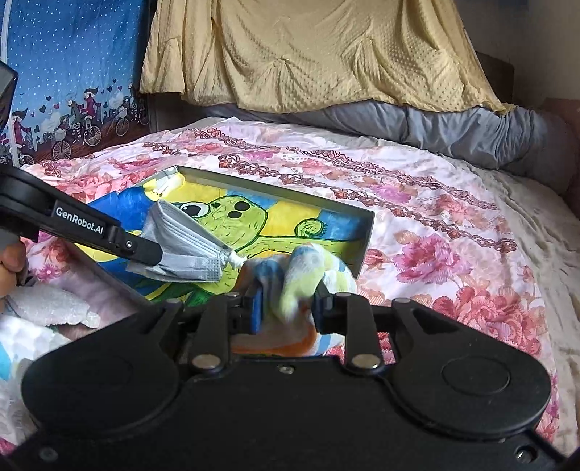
The distance between the lens and the spot at (x=222, y=90) is 93.3 cm.
The Euclidean distance from the spot at (x=401, y=48) to the spot at (x=222, y=90) measures 68.3 cm.
Looking through the camera, the spot at (x=155, y=339) is about 6.1 cm away.
The distance between the lens and the spot at (x=401, y=48) is 73.0 cm.
Along the camera's viewing axis, the spot at (x=462, y=394) is 4.2 cm out.
